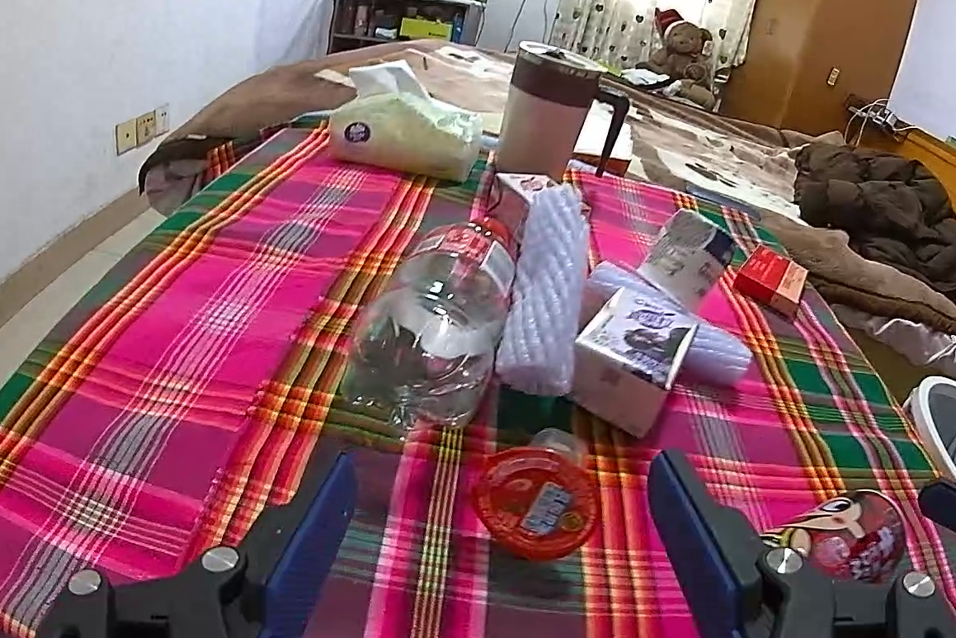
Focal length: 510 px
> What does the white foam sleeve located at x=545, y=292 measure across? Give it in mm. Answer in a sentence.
The true width of the white foam sleeve located at x=545, y=292 is 31 mm.
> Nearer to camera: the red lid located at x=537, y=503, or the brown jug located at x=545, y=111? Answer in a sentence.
Looking at the red lid located at x=537, y=503 and the brown jug located at x=545, y=111, what sits nearer the lens is the red lid.
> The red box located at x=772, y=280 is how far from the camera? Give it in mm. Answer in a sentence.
The estimated depth of the red box located at x=772, y=280 from the camera is 393 mm.
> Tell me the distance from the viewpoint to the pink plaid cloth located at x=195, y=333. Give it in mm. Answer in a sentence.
The z-distance from the camera to the pink plaid cloth located at x=195, y=333 is 222 mm.
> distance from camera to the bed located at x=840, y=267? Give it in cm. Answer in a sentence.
In camera coordinates, the bed located at x=840, y=267 has a depth of 70.7 cm.
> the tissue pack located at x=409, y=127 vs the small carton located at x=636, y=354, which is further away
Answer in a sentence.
Given the tissue pack located at x=409, y=127 and the small carton located at x=636, y=354, the farther one from the lens is the tissue pack.
